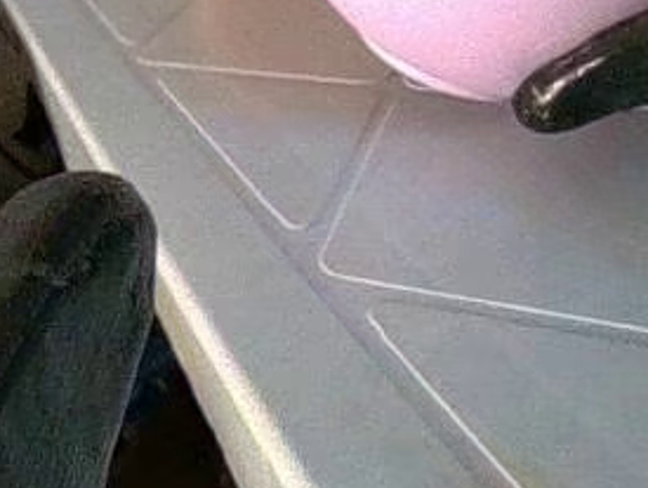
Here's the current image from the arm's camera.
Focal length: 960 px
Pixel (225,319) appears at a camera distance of 22 centimeters.
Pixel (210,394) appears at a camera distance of 22 centimeters.
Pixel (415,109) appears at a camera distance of 29 centimeters.
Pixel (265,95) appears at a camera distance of 32 centimeters.
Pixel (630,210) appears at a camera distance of 23 centimeters.
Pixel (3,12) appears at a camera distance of 45 centimeters.
